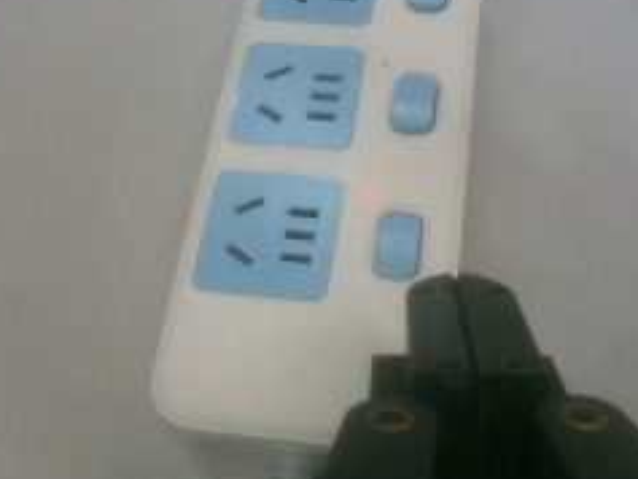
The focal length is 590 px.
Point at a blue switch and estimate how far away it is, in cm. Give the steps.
Pixel: (397, 246)
Opposite edges: (393, 281), (401, 214)
Span in the image = √((401 - 393)² + (281 - 214)²) = 67 px
Actual span ≈ 1.8 cm
Depth = focal length · actual span / span in the image = 590 · 1.8 / 67 = 15.9 cm
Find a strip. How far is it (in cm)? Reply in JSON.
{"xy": [278, 230], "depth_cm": 14.9}
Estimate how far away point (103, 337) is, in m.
0.171
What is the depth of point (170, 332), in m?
0.141
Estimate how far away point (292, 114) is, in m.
0.161
